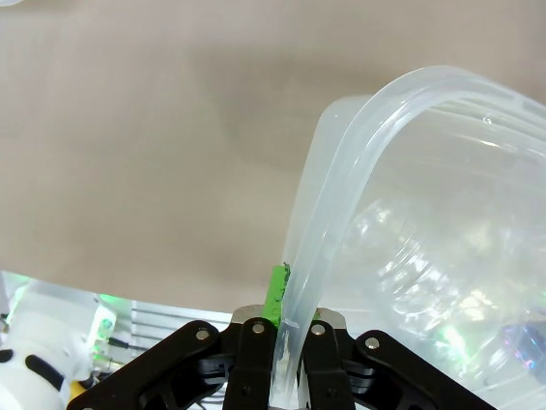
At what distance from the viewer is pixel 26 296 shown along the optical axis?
0.413m

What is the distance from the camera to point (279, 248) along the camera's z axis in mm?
348

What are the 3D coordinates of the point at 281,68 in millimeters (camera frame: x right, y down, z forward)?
(7, -115, 279)

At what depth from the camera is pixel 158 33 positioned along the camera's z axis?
0.829 feet

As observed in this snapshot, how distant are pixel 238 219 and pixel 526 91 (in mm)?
357

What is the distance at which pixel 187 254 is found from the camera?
0.337 metres

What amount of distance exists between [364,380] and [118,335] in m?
0.525

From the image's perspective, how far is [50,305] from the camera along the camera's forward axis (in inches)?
16.32

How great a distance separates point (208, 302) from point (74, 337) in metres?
0.225

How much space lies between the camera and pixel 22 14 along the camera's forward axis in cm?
22.1

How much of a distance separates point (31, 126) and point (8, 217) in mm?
105

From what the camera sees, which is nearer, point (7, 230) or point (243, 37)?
point (243, 37)

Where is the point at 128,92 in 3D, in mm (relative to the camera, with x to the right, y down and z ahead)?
(-122, -95, 268)

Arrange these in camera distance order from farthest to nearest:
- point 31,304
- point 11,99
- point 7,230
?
point 31,304
point 7,230
point 11,99

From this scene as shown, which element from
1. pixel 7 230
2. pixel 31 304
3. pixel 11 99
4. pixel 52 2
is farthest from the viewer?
pixel 31 304

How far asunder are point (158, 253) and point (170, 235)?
2.5cm

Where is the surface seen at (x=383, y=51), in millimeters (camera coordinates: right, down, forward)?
(99, -137, 283)

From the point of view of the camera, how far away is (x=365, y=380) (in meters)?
0.097

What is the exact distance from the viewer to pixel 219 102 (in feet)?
0.932

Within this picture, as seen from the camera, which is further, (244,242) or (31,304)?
(31,304)

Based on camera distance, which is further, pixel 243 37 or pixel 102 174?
pixel 102 174

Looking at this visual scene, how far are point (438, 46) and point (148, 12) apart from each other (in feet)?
0.865

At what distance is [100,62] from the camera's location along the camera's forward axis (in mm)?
254
